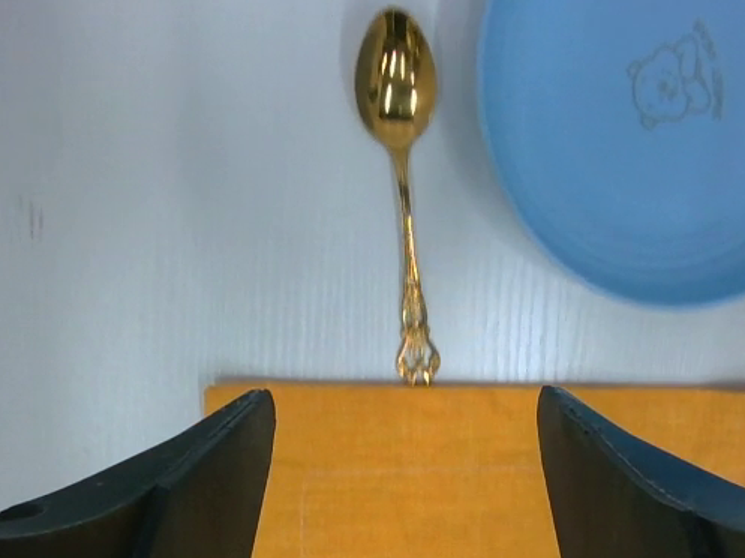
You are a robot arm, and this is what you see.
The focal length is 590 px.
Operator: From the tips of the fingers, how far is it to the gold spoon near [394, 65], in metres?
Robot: 0.148 m
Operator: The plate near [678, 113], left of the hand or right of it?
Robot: right
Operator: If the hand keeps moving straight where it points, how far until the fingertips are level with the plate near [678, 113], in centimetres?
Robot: 16.8 cm
